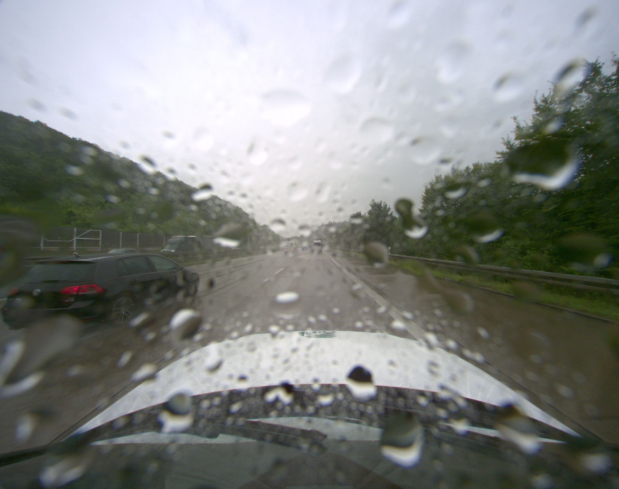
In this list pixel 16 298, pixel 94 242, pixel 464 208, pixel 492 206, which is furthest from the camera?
pixel 94 242

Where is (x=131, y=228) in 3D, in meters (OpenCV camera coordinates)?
(-35.94, -2.76, 45.56)

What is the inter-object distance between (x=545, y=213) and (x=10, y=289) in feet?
55.4

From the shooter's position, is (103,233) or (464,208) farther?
(103,233)

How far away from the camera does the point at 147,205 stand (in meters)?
63.9

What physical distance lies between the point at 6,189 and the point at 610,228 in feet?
328

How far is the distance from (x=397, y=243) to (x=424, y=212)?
28.4m

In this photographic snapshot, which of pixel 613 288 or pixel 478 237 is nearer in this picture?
pixel 613 288

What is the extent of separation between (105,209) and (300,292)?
203ft

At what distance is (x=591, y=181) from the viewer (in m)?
7.98

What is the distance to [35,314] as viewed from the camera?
3127mm

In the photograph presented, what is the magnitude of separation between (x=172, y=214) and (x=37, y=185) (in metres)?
34.6

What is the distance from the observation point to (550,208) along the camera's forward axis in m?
10.1

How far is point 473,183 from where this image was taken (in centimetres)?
1502

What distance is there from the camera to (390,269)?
62.8 feet

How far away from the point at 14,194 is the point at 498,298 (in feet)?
307

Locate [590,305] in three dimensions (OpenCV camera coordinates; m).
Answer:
(5.88, 1.32, 4.93)

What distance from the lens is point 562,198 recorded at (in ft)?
35.2

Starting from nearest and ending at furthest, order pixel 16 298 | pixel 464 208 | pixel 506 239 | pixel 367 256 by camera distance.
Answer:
pixel 16 298 < pixel 506 239 < pixel 464 208 < pixel 367 256

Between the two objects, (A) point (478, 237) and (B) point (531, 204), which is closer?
(B) point (531, 204)

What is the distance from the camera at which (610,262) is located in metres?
7.44

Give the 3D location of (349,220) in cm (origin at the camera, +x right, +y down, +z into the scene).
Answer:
(951, -602, 6107)

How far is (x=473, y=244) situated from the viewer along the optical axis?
571 inches
